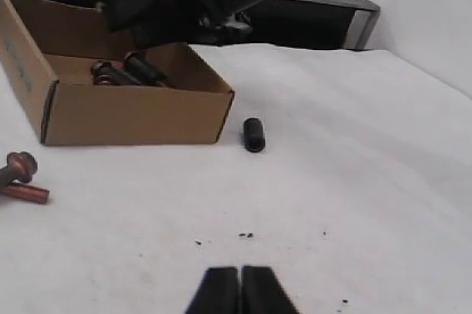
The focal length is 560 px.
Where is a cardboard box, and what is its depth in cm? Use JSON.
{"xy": [48, 42], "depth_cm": 50.9}
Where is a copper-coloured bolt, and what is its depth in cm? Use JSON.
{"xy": [21, 167], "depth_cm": 33.4}
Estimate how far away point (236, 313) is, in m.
0.097
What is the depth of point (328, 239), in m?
0.409
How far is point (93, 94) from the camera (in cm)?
38.8
